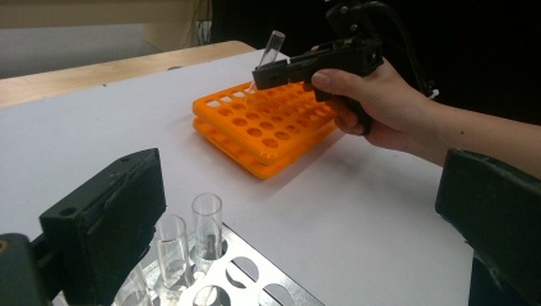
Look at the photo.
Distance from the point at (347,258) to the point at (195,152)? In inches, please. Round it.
Approximately 8in.
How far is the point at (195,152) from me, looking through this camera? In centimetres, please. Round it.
Maybe 33cm.
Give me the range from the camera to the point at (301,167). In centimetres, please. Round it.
The camera is 35cm from the point at (301,167).
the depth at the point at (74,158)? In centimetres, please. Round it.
I'd say 28cm.
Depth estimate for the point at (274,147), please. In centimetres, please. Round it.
Depth: 30cm.
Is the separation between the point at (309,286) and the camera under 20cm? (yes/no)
no
